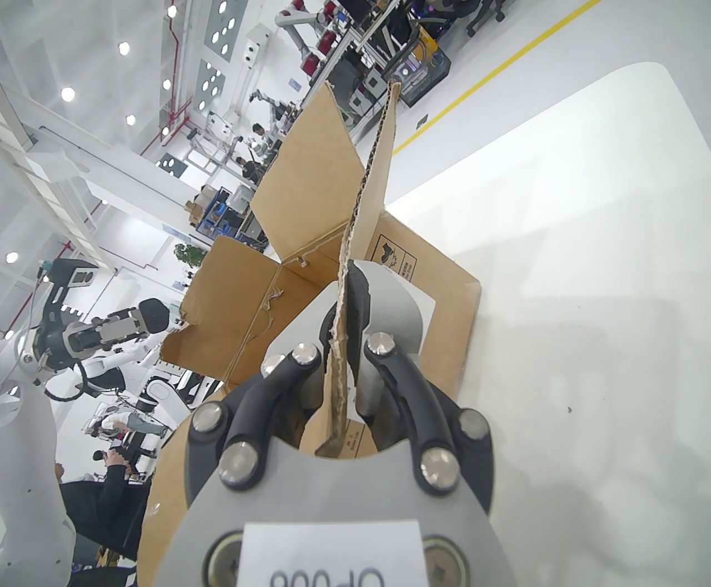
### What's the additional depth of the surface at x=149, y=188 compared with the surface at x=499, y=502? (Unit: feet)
13.5 feet

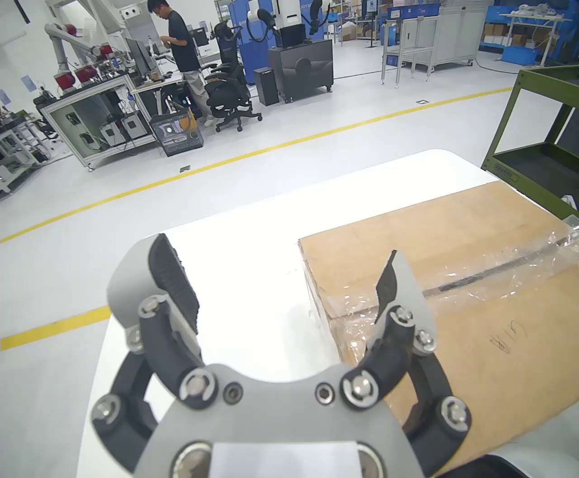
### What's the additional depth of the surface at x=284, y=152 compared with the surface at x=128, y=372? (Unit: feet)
6.7 feet

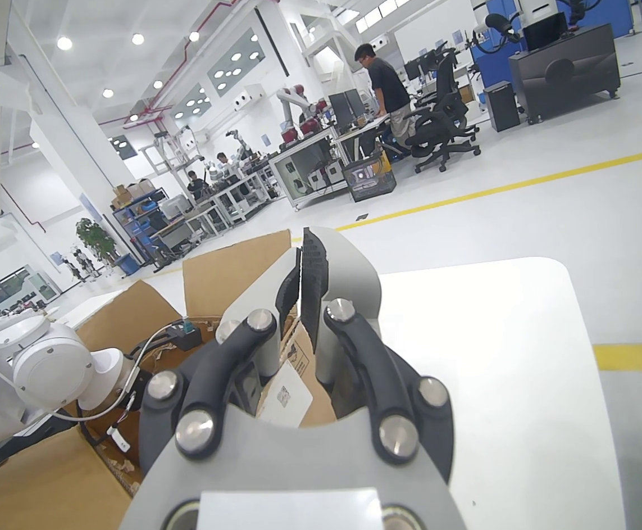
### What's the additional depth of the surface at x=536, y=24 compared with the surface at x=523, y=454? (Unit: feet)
6.6 feet

